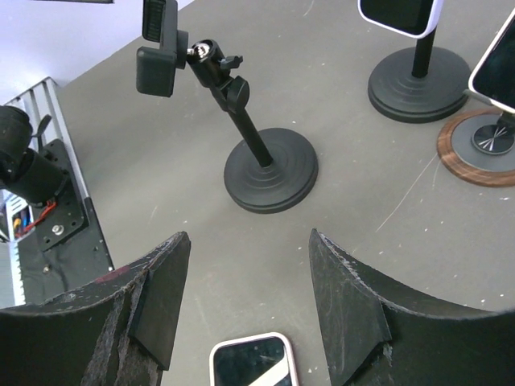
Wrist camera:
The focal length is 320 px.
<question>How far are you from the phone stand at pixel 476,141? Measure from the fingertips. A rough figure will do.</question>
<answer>About 29 cm from the phone stand at pixel 476,141.</answer>
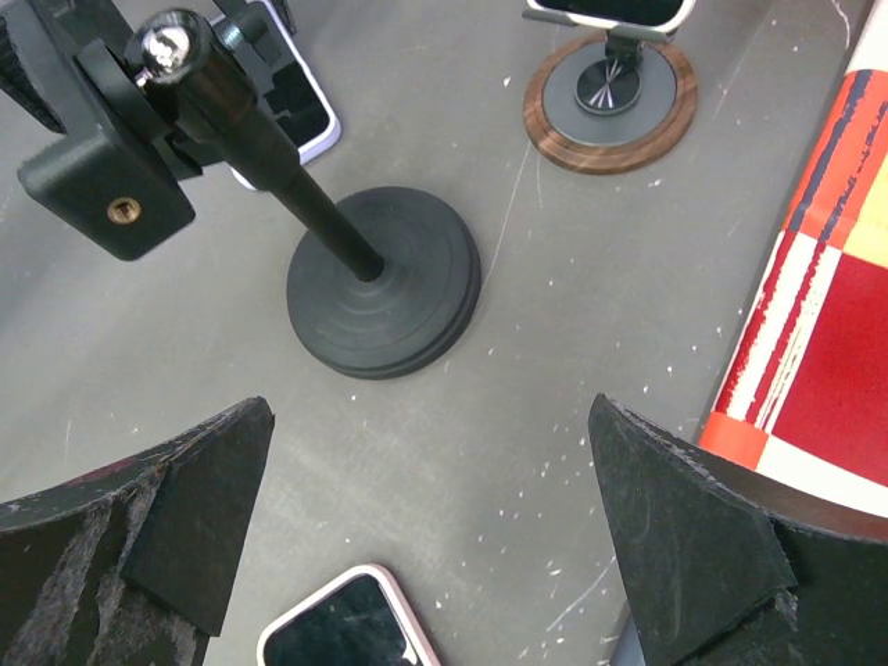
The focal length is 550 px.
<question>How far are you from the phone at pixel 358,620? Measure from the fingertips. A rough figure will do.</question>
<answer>About 15 cm from the phone at pixel 358,620.</answer>
